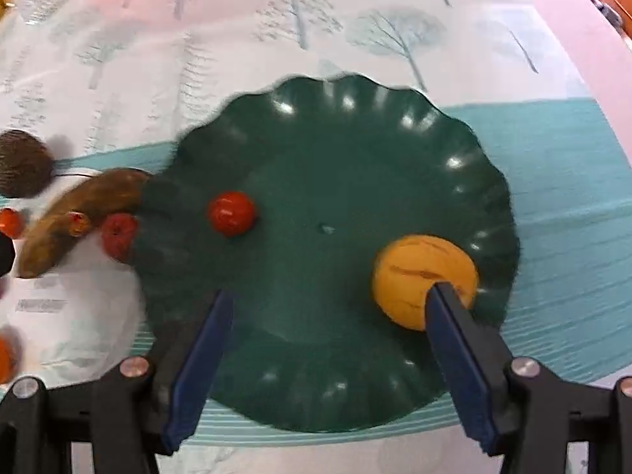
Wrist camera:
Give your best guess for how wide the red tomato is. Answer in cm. 3.1 cm
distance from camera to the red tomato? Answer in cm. 23.9 cm
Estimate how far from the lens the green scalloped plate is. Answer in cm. 23.4 cm
